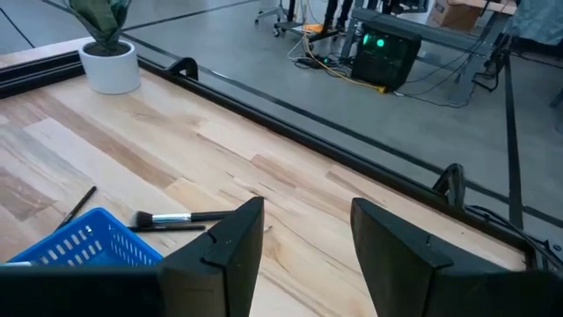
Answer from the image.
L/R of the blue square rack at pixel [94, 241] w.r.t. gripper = left
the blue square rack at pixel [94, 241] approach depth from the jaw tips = 0.16 metres
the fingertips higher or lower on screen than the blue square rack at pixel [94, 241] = higher
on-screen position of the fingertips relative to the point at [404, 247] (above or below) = above
